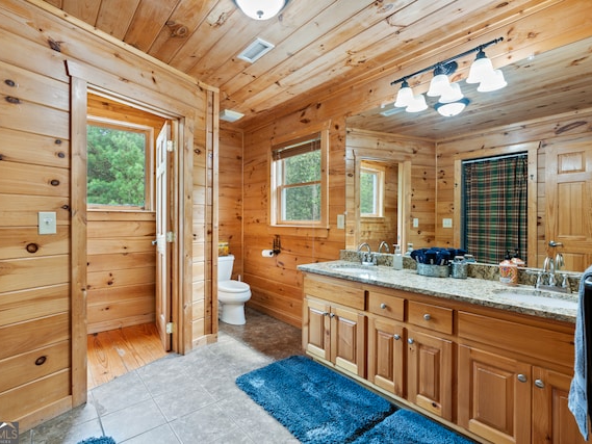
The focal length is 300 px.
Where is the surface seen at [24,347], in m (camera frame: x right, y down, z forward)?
(-1.50, 0.70, 1.60)

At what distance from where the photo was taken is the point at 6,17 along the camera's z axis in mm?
1535

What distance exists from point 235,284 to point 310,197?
1290 millimetres

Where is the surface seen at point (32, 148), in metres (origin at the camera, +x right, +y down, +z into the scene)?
(-1.48, -0.41, 1.62)

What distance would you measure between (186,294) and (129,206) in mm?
1396

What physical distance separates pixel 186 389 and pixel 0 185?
165 cm

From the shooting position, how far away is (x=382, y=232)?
2.57 metres

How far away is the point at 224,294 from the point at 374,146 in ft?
6.99

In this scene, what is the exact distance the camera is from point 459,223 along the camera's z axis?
83.3 inches

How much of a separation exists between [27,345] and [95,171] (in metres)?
1.99

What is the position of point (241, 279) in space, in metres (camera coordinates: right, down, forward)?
(-0.75, 0.79, 4.12)

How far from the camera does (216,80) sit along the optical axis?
271 cm

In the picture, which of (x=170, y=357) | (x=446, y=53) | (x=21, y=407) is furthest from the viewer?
(x=170, y=357)

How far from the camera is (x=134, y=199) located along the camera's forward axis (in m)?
3.28

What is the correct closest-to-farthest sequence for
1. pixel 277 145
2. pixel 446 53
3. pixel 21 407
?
1. pixel 21 407
2. pixel 446 53
3. pixel 277 145

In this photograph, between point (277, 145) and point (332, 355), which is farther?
point (277, 145)

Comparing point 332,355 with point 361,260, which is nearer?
point 332,355

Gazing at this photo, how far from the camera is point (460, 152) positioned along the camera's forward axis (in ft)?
6.82

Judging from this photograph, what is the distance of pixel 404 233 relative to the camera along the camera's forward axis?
242 cm

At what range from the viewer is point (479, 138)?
199cm

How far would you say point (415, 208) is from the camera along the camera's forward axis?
2349 millimetres

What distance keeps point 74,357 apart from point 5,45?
180 cm
